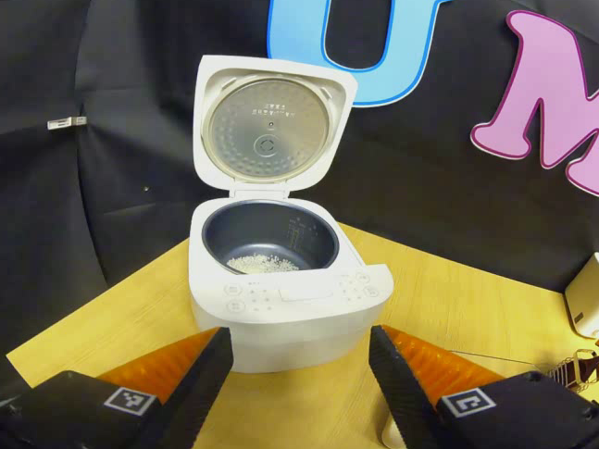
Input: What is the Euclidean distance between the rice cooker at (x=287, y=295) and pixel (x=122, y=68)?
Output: About 71.8 centimeters.
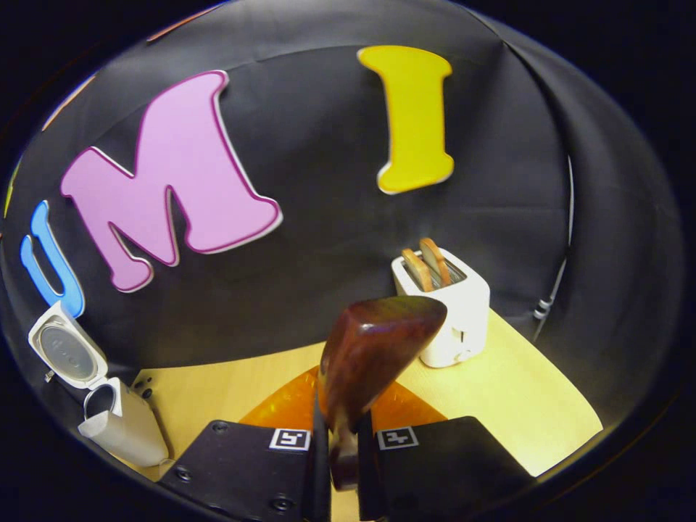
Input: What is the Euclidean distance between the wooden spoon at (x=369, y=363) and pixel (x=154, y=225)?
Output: About 36.0 centimeters.
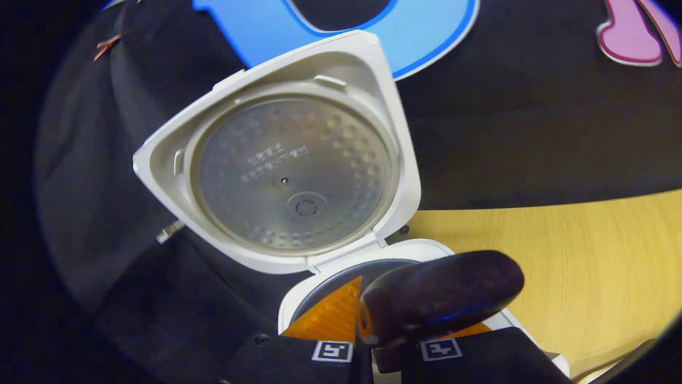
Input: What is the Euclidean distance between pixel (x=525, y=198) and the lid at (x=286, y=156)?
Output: About 38.3 centimeters.
